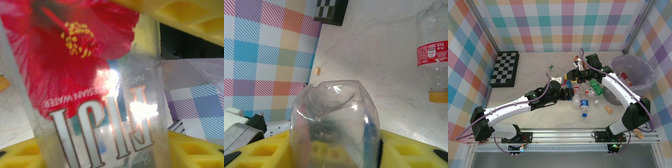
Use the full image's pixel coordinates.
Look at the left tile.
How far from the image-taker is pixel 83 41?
0.142 ft

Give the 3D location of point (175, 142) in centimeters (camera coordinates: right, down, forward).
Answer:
(3.3, 3.0, 7.0)

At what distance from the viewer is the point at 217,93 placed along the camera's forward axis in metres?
0.518

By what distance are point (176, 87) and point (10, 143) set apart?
0.392 meters

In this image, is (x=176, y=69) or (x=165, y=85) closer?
(x=176, y=69)

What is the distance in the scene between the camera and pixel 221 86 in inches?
10.84

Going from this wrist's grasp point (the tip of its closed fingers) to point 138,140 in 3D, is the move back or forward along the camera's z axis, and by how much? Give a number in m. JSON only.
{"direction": "back", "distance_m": 0.037}

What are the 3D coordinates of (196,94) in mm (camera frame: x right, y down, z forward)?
(362, 43, 568)

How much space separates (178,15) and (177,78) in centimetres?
32.9

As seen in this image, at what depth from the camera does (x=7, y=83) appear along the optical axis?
0.681 ft

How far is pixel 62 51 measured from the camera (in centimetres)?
4.3

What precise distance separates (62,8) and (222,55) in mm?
92

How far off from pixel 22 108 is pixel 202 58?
0.275m

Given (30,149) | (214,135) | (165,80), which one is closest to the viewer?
(30,149)

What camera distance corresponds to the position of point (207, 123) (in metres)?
0.556

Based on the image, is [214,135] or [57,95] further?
[214,135]

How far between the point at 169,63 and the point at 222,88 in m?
0.114

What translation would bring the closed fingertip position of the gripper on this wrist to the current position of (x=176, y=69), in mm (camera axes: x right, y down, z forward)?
(153, -70, 222)

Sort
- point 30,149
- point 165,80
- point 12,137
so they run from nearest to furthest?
point 30,149 → point 12,137 → point 165,80

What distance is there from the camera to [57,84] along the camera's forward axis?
0.044 meters

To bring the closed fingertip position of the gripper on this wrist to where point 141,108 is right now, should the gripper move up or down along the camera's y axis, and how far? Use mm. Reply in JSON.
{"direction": "up", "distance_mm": 26}

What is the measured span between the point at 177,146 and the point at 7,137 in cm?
26.1

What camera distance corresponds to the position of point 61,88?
4.4cm

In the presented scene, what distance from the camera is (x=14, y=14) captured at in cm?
3.9

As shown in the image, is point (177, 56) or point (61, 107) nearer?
point (61, 107)

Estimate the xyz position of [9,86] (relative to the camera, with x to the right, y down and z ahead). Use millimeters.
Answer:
(-178, 4, 240)

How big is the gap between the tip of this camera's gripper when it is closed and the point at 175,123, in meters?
0.589
